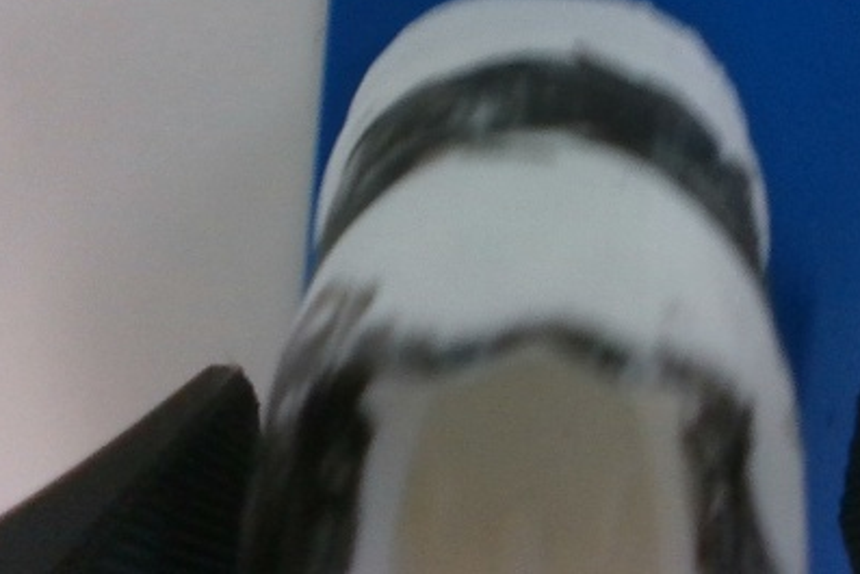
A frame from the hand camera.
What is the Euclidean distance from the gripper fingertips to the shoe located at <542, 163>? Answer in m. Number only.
0.043
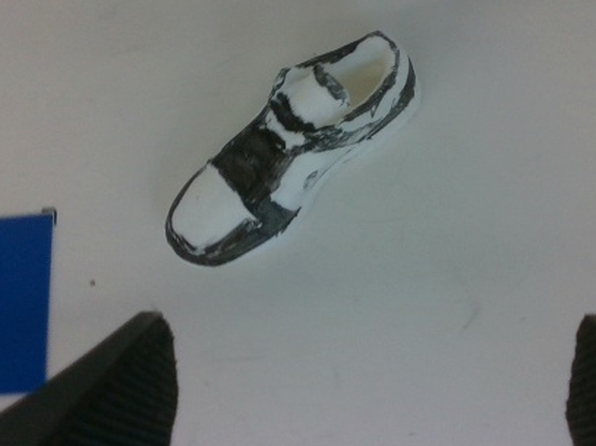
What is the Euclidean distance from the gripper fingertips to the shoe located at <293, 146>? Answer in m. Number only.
0.214
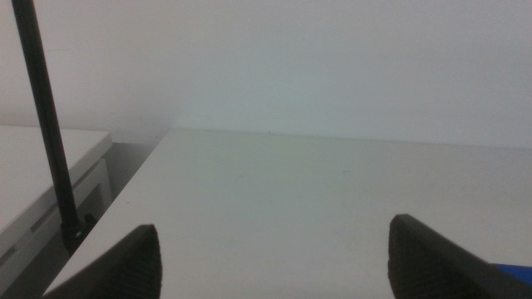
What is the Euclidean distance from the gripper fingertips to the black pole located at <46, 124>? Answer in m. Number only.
0.413
